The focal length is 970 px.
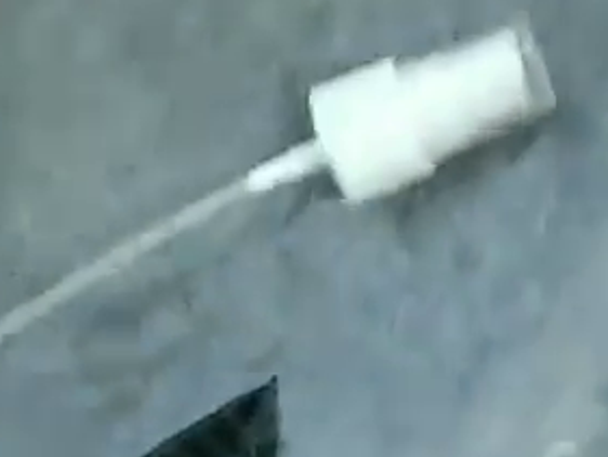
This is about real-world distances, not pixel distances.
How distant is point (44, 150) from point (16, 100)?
1.3cm

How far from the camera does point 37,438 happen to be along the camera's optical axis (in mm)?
211

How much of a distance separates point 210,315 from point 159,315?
0.012m

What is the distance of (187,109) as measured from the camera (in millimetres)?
200

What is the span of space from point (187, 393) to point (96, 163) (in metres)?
0.052

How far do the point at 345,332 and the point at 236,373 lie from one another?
2.4cm

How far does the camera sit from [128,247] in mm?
204

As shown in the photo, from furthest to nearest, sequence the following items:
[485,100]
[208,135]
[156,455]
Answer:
[208,135] > [485,100] > [156,455]

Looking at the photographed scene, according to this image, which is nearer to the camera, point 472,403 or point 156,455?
point 156,455

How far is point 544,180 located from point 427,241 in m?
0.024

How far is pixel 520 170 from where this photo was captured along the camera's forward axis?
181mm

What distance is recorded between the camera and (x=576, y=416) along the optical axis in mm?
178

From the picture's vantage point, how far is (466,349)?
18.4 centimetres

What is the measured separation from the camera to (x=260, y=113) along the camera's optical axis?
0.641ft

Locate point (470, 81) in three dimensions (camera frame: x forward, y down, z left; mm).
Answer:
(170, -26, -29)

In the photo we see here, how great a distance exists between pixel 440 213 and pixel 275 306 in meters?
0.038

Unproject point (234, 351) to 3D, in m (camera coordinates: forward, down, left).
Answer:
(0.198, 0.025, 0.014)

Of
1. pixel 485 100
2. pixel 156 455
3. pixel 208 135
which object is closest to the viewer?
pixel 156 455

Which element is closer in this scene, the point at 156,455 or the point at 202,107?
the point at 156,455

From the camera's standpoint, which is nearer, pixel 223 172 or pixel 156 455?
pixel 156 455

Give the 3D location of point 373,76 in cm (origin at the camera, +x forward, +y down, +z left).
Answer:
(17.4, -2.7, -1.2)

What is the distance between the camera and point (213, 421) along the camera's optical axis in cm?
12.2

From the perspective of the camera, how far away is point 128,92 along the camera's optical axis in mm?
203
